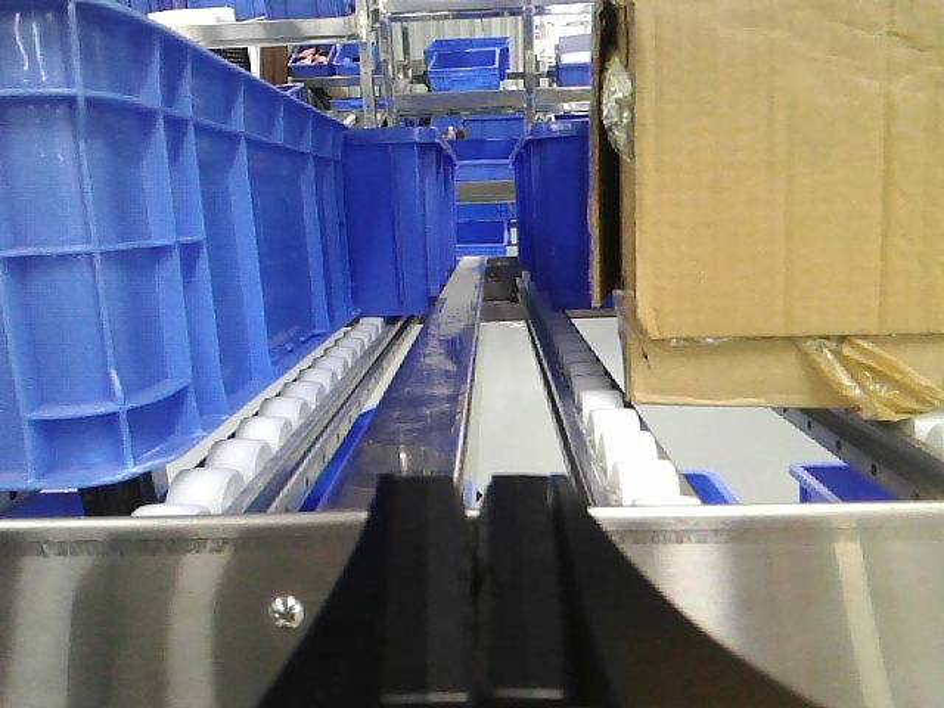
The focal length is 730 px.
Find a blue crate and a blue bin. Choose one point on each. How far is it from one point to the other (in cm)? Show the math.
Blue crate: at (185, 247), depth: about 30.4 cm
Blue bin: at (398, 168), depth: about 66.5 cm
Offset in the image plane: about 12.1 cm
Depth offset = 66.5 - 30.4 = 36.1 cm
Distance = sqrt(offset in the image plane^2 + depth offset^2) = sqrt(12.1^2 + 36.1^2) = 38.1 cm
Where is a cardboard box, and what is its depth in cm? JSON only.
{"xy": [769, 213], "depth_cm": 34.3}
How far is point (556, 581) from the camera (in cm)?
8.7
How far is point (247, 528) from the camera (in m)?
0.194
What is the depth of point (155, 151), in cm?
28.2
